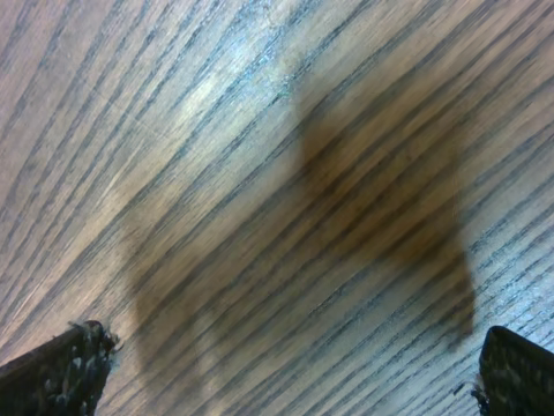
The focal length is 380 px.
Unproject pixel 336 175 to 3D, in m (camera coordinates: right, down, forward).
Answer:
(0.015, -0.008, 0.095)

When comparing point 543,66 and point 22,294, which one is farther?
point 22,294

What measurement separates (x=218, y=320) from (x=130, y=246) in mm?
33

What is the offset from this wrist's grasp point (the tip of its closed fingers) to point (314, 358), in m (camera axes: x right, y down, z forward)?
(0.005, 0.010, 0.016)

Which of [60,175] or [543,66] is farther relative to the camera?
[60,175]

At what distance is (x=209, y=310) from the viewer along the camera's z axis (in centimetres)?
11.2

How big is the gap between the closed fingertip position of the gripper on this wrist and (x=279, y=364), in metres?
0.023

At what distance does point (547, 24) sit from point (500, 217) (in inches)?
1.77

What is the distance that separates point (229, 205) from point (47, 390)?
55 millimetres

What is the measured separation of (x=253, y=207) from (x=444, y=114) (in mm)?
53

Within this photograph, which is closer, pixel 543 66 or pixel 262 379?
pixel 543 66

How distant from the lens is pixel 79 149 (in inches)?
4.14

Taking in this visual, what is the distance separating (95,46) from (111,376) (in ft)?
0.328

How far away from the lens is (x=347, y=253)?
100 millimetres

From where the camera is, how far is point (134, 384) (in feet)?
0.409

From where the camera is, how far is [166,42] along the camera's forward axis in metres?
0.093

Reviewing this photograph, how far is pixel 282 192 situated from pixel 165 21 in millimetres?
50

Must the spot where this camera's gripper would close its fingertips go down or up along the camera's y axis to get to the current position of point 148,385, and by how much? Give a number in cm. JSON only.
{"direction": "down", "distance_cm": 2.3}

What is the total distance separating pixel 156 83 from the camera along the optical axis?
0.097 metres

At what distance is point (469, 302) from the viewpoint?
98 mm

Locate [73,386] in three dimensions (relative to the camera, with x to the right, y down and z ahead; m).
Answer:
(-0.042, 0.037, 0.081)

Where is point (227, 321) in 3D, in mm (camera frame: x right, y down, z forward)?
(-14, 34, 112)

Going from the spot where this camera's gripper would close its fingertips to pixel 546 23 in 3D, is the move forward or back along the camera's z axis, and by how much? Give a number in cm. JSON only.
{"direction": "back", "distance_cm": 1.7}

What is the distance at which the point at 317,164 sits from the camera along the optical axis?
9.5 cm

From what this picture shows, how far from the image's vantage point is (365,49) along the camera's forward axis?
0.086m
